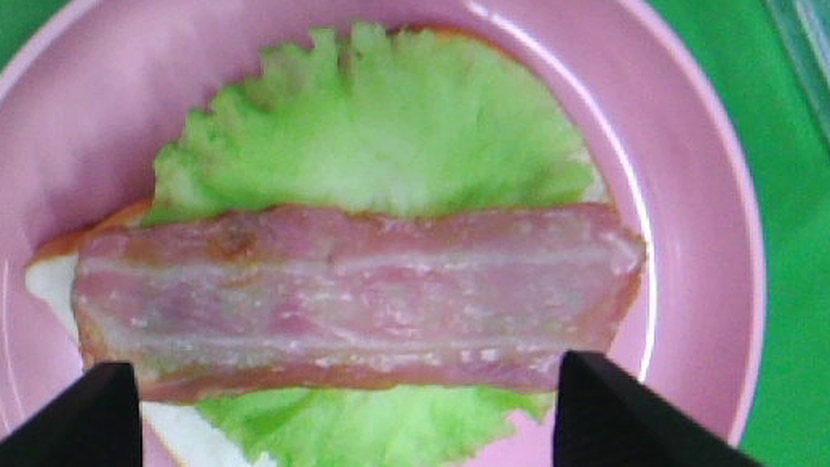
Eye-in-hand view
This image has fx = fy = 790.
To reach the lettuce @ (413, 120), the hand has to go right.
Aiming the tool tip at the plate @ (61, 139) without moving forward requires 7 centimeters to the left and 2 centimeters up.
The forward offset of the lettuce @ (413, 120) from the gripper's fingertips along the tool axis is 8 centimeters.
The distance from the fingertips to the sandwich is 7 centimeters.
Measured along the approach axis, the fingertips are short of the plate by 8 centimeters.
